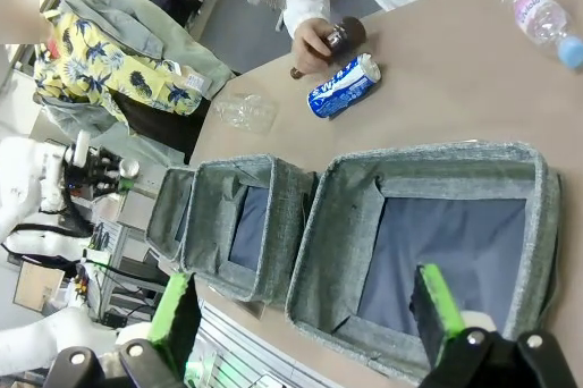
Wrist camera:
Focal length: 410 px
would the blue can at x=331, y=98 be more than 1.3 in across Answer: Yes.
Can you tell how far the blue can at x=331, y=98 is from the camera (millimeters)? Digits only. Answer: 663
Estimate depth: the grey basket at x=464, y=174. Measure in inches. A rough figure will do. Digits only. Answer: 17
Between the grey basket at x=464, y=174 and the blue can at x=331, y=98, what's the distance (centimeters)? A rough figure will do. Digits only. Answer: 29
